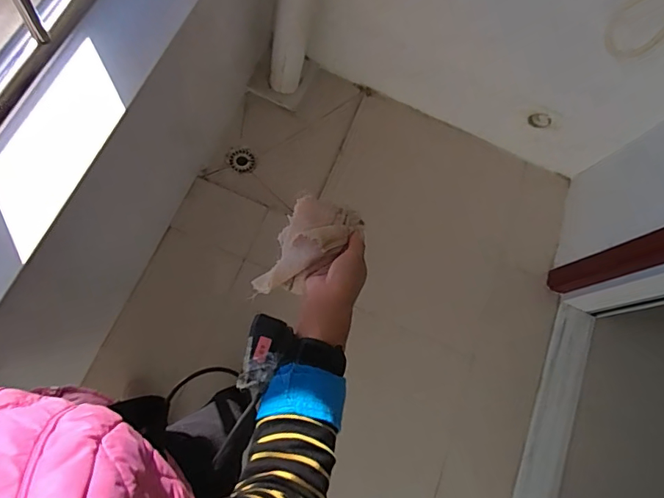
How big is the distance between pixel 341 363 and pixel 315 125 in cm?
127.5

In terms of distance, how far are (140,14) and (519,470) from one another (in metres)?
1.589

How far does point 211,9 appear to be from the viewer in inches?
52.70

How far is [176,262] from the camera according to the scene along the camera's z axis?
142.3 cm

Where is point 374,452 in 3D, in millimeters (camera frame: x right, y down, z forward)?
(153, 740, 1716)

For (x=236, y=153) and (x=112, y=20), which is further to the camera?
(x=236, y=153)

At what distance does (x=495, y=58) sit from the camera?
1396 mm

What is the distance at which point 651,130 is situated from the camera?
4.854ft

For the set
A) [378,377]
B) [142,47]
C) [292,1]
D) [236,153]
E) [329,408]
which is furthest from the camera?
[378,377]

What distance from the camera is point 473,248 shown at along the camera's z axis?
73.57 inches

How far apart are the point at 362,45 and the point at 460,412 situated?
4.234 feet

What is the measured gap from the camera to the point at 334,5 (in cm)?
135.2

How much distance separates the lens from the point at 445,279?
1.899 m

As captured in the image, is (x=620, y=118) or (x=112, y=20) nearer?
(x=112, y=20)

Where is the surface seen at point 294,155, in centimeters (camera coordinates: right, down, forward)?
(-13.2, -32.9, 164.4)

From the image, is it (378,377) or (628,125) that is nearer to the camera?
(628,125)

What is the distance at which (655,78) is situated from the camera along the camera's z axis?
1.338 meters

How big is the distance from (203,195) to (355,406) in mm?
994

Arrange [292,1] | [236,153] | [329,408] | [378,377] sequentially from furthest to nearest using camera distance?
[378,377] → [236,153] → [292,1] → [329,408]

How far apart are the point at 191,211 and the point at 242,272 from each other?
0.851ft

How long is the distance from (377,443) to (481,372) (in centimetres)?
46.1

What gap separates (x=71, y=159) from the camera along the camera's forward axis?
137.0 centimetres

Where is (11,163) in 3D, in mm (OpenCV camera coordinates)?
(-851, -227, 1198)
